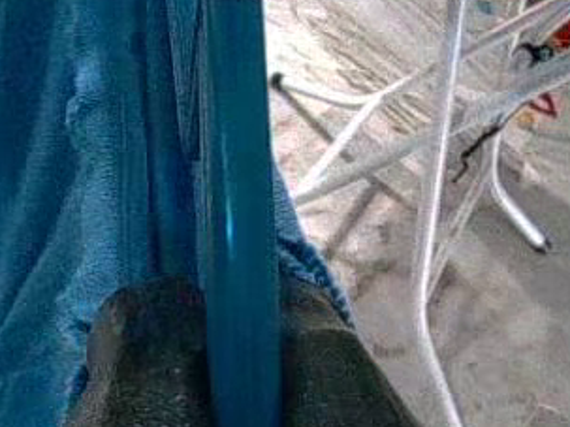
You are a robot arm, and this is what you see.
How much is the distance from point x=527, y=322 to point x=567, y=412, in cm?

It comes to 16.5 cm.

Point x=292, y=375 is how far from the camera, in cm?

I'd say 6.5 cm.

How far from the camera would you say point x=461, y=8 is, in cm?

The depth is 84.9 cm.

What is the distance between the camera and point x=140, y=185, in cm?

It's 11.3 cm away.

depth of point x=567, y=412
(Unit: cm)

Somewhere near 120.7 cm.

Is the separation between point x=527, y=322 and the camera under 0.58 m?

no

